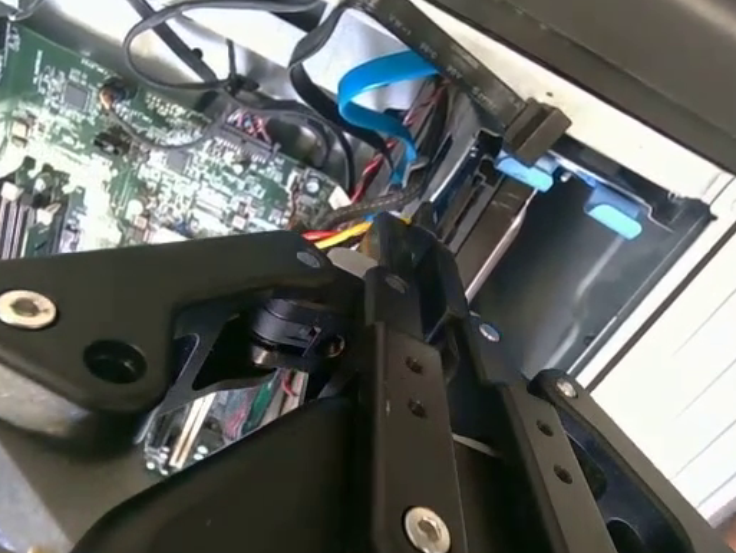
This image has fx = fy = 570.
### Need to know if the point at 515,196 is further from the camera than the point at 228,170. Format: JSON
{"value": false}

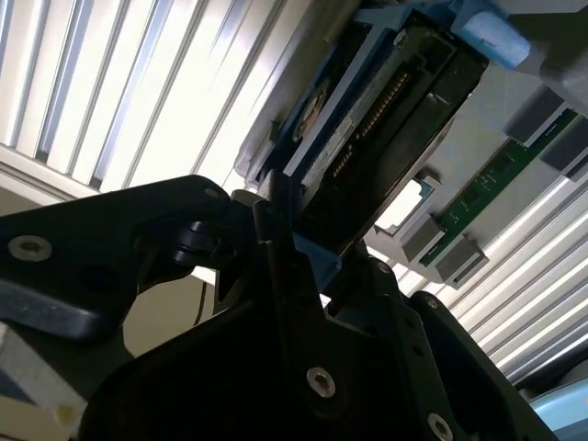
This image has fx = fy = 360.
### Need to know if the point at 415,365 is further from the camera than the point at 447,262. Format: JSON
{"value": false}

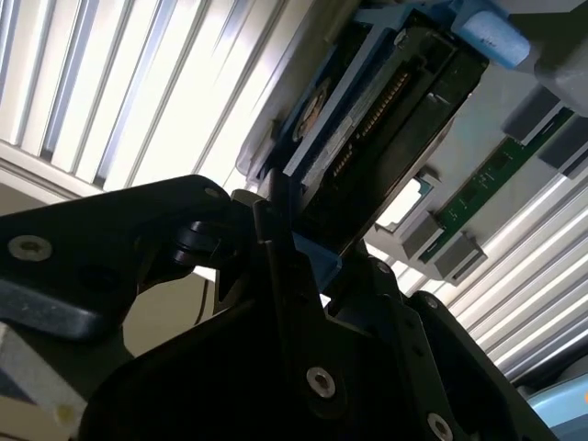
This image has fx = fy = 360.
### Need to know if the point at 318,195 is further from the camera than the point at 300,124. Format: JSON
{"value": false}

